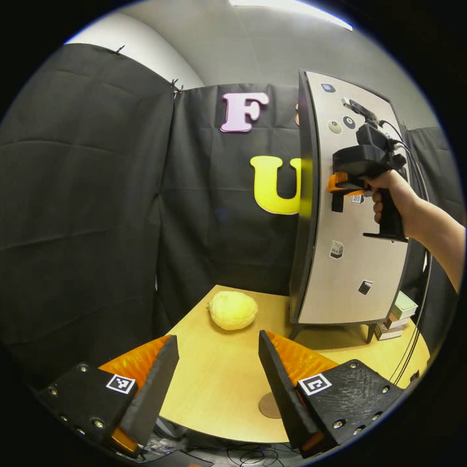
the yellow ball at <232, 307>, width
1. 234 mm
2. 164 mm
2
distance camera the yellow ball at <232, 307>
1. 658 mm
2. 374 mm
1
